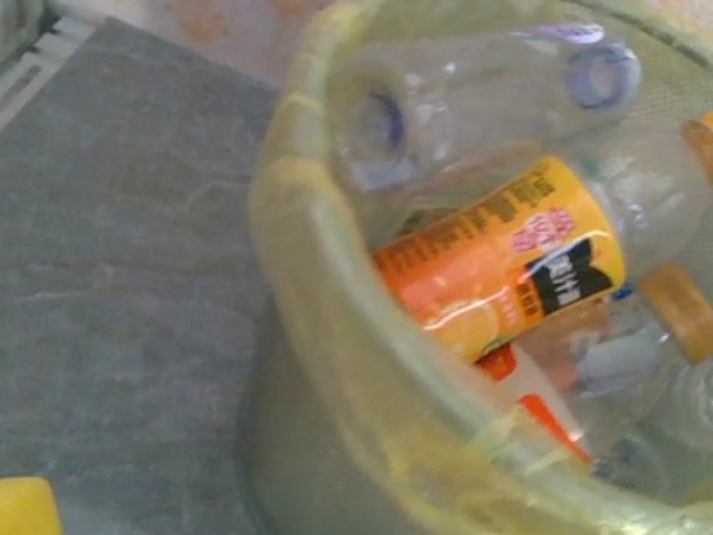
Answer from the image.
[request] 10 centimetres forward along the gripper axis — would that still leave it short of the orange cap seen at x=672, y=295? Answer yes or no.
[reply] yes
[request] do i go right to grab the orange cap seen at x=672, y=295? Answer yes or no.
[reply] yes
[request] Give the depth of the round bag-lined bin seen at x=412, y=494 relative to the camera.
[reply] 21.7 centimetres
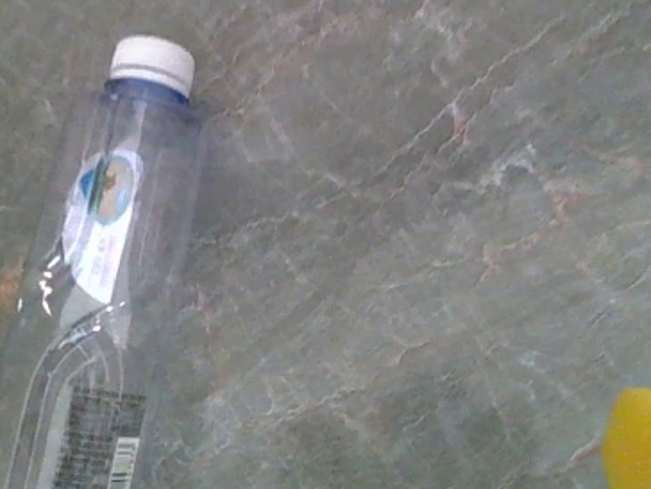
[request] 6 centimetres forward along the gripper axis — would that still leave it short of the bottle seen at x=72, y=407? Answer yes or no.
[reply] yes
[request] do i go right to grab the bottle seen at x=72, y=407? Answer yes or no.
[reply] no
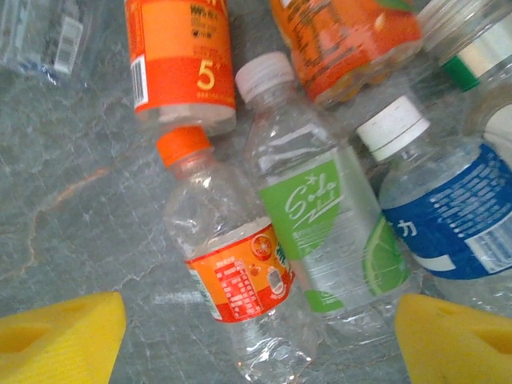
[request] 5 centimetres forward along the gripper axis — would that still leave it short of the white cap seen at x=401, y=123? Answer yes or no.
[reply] yes
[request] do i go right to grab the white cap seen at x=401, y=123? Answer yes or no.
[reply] yes
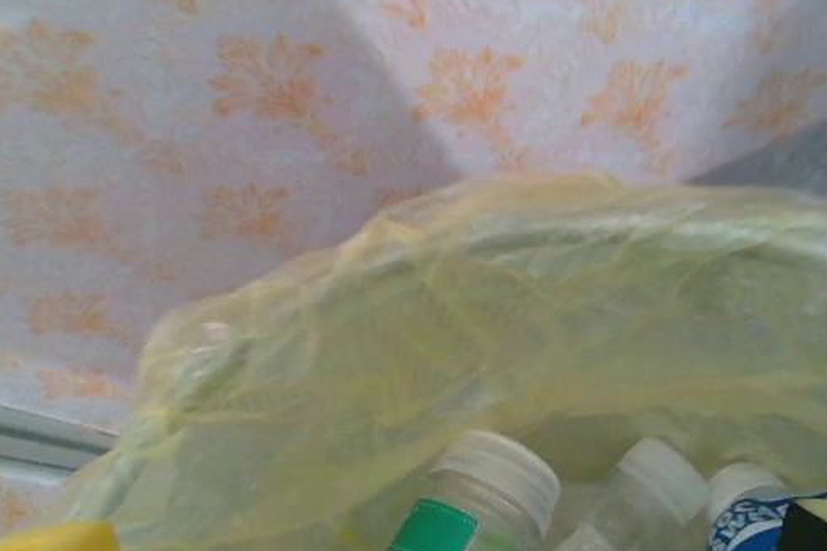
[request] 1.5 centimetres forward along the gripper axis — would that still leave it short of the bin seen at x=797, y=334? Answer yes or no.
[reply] yes
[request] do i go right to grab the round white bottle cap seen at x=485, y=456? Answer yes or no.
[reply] yes
